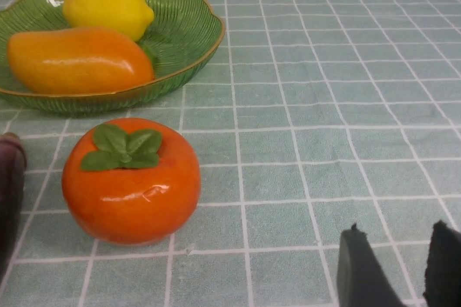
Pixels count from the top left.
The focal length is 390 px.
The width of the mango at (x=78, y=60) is 6 cm.
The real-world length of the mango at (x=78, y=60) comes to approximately 11 cm.
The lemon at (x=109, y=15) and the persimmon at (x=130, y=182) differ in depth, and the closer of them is the persimmon.
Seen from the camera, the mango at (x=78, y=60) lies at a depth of 32 cm.
